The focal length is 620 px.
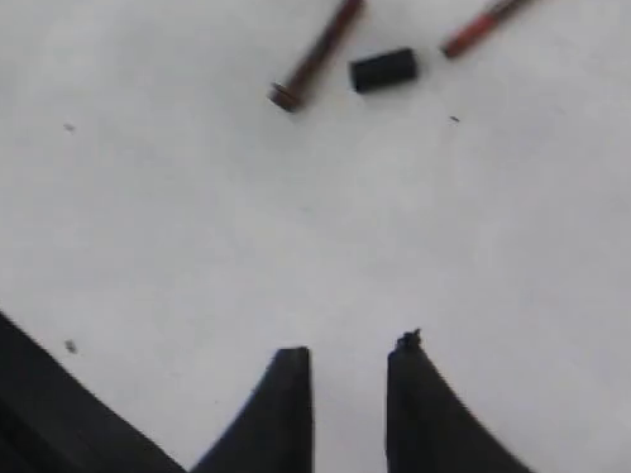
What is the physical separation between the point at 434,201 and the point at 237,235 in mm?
115

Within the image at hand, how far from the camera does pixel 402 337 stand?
1.098ft

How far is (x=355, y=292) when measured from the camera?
343mm

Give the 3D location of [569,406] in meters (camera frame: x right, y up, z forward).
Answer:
(0.127, -0.084, 0.312)

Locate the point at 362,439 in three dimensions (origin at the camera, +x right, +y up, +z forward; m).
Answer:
(0.025, -0.109, 0.344)

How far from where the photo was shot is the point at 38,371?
1.314 feet

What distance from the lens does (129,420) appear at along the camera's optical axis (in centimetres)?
38.3

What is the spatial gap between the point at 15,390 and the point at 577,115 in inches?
14.45

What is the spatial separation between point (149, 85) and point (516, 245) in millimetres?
236

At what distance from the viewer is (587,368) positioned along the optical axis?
0.31 m

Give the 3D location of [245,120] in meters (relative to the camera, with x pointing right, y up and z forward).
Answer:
(-0.041, 0.068, 0.363)

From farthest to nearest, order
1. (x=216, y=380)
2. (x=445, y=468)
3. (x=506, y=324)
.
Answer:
(x=216, y=380) > (x=506, y=324) > (x=445, y=468)

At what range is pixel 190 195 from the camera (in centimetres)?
37.3

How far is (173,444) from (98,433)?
50 millimetres

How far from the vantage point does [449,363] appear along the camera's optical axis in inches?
12.95

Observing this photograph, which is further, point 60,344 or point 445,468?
point 60,344

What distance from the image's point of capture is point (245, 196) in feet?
1.19

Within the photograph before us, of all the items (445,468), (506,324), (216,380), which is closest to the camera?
(445,468)

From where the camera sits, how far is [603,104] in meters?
0.30

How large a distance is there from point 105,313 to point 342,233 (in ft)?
0.51

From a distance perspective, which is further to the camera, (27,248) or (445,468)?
(27,248)

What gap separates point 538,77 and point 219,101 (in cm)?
18.0

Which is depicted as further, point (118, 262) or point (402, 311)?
point (118, 262)
